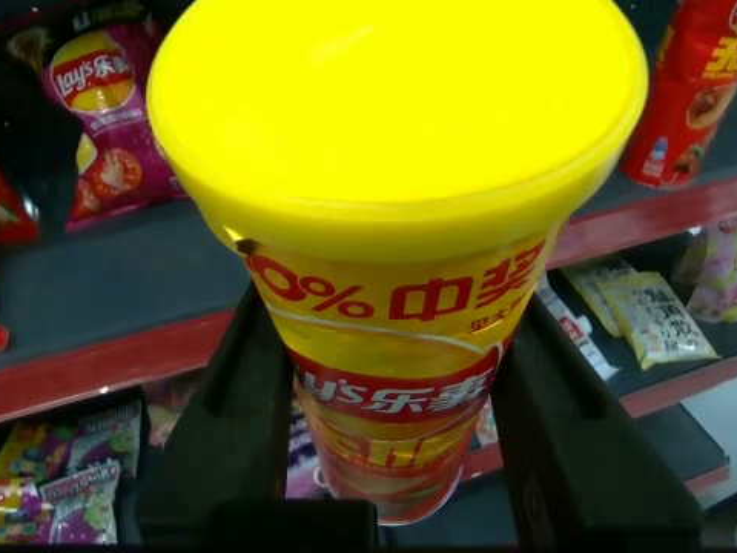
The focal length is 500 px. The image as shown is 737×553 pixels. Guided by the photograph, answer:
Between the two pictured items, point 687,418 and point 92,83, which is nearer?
point 92,83

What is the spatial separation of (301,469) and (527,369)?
67.2 cm

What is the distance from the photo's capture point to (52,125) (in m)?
0.535

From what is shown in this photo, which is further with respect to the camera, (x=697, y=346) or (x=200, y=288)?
(x=697, y=346)

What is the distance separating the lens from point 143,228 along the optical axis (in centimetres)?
47.0

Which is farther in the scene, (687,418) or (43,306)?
(687,418)

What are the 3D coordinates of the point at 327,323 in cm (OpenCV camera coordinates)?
(-0.6, 0.7, 7.0)

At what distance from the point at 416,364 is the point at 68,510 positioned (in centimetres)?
77.1

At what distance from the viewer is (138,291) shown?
0.402 meters

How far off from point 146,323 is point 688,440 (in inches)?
48.71

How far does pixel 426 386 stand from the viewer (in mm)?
82

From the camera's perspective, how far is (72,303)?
1.299ft

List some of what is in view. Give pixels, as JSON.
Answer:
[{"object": "yellow-lidded can", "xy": [395, 185]}]

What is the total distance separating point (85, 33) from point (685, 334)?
95.1cm

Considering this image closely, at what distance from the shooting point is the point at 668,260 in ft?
3.211

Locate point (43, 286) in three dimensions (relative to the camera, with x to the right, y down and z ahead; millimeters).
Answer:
(-278, 9, 413)

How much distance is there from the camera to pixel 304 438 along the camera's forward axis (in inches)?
28.40

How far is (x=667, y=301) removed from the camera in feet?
2.963
